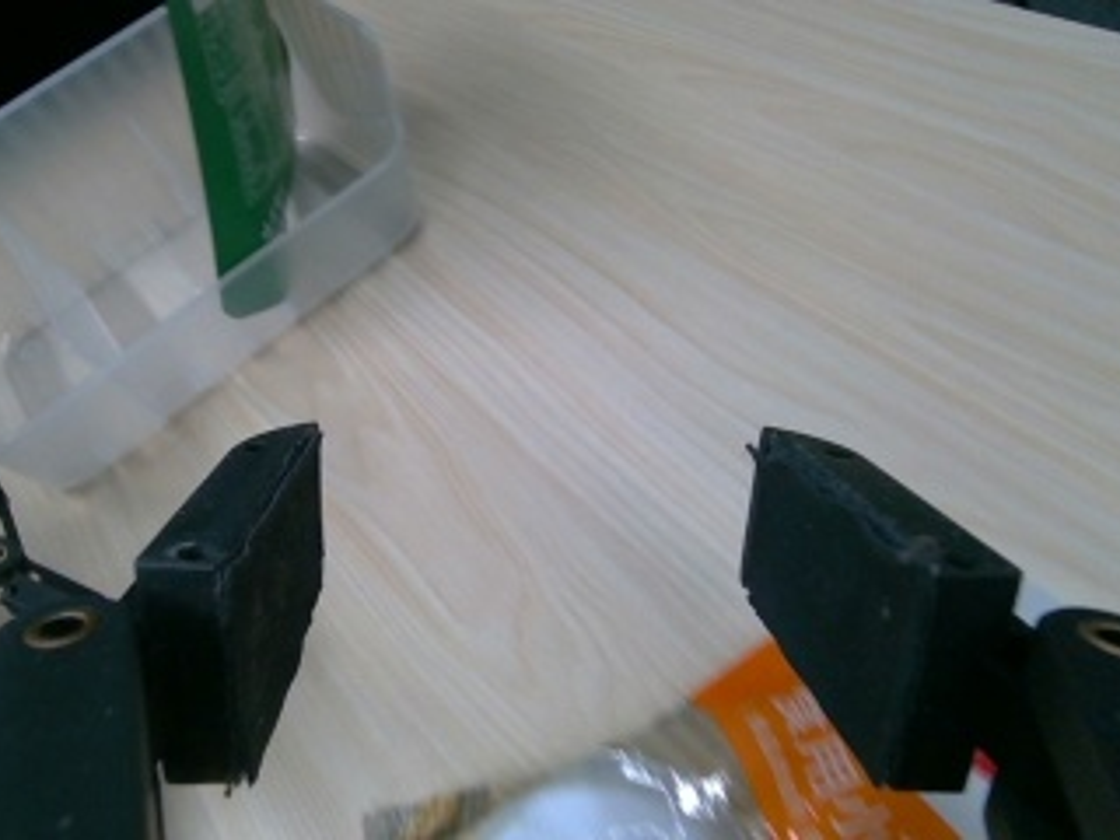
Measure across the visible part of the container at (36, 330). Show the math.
Actual size ≈ 16.5 cm
Opposite edges: (32, 92), (220, 379)
Apparent size = √((220 - 32)² + (379 - 92)²) = 343 px
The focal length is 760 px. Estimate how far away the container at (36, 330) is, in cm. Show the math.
Distance from the camera = focal length · actual size / apparent size = 760 · 16.5 / 343 = 36.6 cm
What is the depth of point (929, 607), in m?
0.066
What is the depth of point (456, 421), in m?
0.303
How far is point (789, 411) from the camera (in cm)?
26.6
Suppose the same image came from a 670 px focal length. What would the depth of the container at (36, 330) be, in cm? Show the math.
Distance from the camera = focal length · actual size / apparent size = 670 · 16.5 / 343 = 32.2 cm
